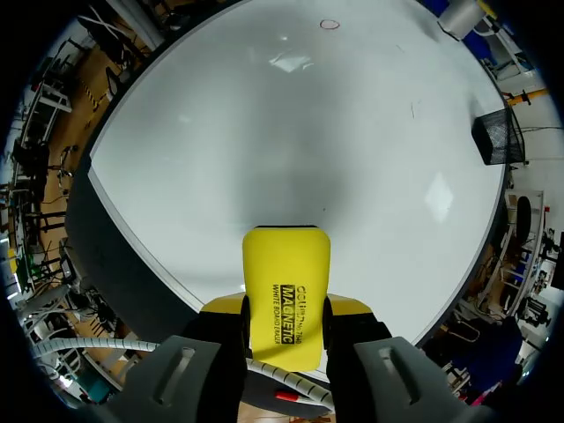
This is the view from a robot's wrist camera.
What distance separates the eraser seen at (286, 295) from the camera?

approx. 98 millimetres

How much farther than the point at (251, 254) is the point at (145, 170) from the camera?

approx. 60 millimetres

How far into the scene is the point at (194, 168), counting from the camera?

approx. 161 millimetres

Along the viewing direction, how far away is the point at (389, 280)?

approx. 181 millimetres

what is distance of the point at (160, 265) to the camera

approx. 168 millimetres

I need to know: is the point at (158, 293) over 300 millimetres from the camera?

no

